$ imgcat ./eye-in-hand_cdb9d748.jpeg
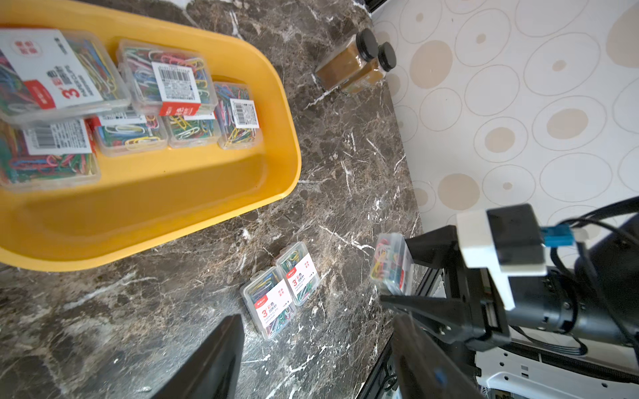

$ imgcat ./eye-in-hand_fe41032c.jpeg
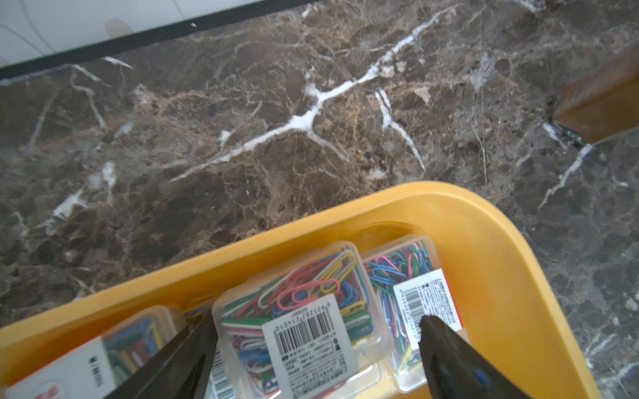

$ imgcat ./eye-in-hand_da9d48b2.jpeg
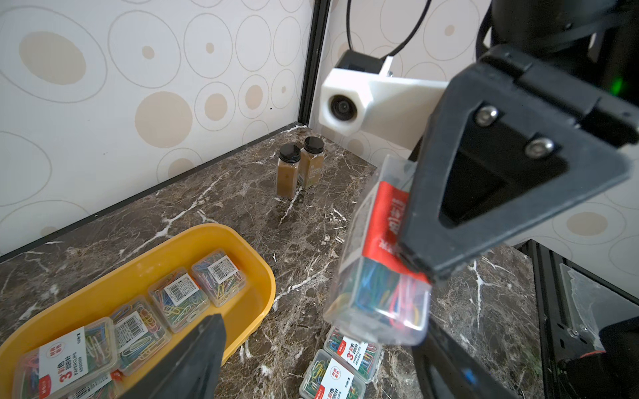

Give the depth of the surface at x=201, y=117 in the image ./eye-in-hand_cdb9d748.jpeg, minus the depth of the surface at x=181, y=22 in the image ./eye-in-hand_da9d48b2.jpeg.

-14.5 cm.

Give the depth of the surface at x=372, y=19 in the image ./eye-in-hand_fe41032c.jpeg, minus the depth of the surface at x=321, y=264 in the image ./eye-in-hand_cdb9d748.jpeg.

-17.9 cm.

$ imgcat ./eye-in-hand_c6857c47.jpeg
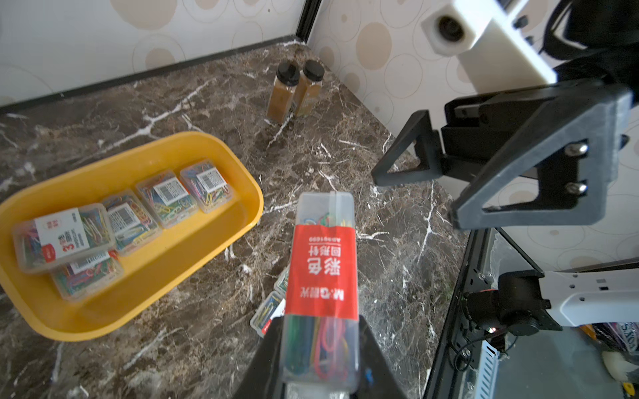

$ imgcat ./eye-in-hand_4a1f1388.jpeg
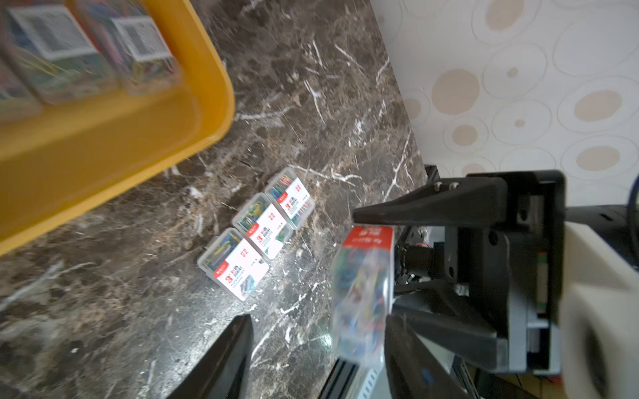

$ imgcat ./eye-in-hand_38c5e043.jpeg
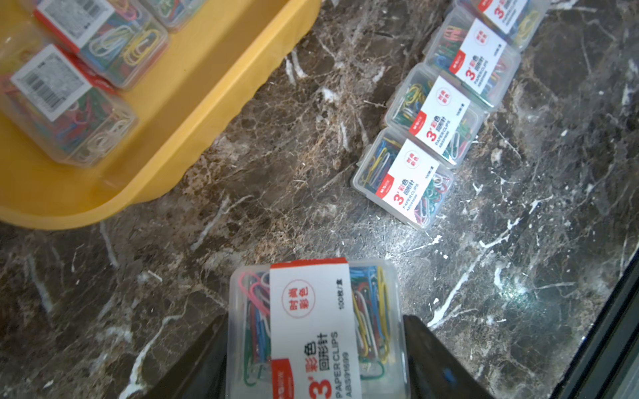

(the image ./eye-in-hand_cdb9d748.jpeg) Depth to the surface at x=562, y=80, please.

45.7 cm.

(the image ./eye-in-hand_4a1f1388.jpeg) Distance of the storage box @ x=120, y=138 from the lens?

20.4 cm.

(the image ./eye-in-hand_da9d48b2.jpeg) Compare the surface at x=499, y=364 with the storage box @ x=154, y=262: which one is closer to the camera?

The storage box @ x=154, y=262.

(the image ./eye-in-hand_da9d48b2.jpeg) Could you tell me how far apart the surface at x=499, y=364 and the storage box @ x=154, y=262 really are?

52.8 cm.

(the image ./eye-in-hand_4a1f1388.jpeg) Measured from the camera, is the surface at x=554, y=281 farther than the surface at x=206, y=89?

No.

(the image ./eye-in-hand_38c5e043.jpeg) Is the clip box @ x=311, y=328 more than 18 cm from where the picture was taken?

No.

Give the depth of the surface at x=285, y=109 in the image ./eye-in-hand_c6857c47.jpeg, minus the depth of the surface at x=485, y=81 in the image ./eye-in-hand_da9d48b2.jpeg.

35.6 cm.

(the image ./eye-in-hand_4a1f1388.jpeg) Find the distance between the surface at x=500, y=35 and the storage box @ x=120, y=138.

66.3 cm.

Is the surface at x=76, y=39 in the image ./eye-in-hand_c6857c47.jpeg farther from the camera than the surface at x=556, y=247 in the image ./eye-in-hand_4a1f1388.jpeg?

Yes.

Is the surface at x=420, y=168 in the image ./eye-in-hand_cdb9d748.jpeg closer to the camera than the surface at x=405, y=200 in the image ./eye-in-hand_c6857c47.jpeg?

No.

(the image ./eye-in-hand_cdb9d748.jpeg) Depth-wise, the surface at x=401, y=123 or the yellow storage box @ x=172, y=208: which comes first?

The yellow storage box @ x=172, y=208.

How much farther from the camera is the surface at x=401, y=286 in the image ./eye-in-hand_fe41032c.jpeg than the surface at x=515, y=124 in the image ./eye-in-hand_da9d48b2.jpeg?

3.8 cm.

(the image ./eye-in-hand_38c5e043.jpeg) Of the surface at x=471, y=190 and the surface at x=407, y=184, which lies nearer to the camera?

The surface at x=407, y=184.

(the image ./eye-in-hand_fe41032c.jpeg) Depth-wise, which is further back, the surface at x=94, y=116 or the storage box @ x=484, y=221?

The surface at x=94, y=116.

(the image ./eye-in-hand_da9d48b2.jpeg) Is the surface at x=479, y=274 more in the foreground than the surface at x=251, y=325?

No.

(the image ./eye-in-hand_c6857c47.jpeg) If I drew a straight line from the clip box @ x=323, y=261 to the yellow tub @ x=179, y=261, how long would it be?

29.7 cm.

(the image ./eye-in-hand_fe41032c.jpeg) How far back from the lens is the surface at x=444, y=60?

19.5 cm.

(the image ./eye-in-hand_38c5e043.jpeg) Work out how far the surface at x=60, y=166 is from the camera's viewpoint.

14.6 cm.

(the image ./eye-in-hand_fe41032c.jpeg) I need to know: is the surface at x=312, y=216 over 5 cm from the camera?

Yes.

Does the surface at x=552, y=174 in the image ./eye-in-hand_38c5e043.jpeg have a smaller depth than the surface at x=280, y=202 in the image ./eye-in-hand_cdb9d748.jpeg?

Yes.

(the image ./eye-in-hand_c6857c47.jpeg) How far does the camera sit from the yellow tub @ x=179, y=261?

30.3 cm.

